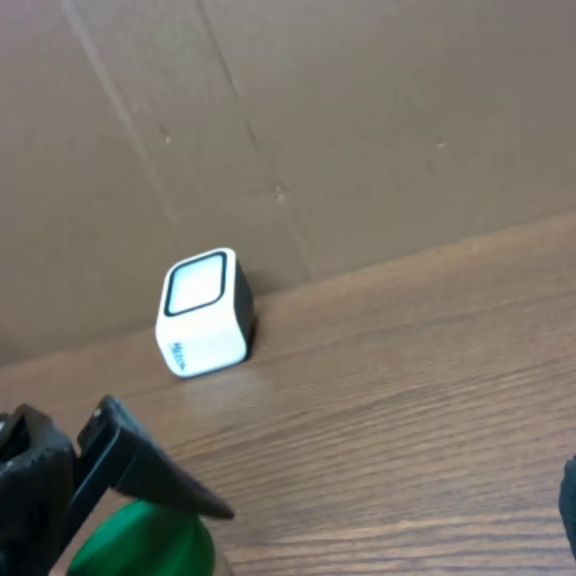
Query: In this wrist-cam shot, is the boxy white scanner right of the fingers? (Y/N)
Result: N
Query: Give the along-axis distance from the fingertip plane to the boxy white scanner. [inches] Answer in a sentence.
Result: Along the gripper's pointing direction, the boxy white scanner lies ahead of the fingertips by 15.4 inches.
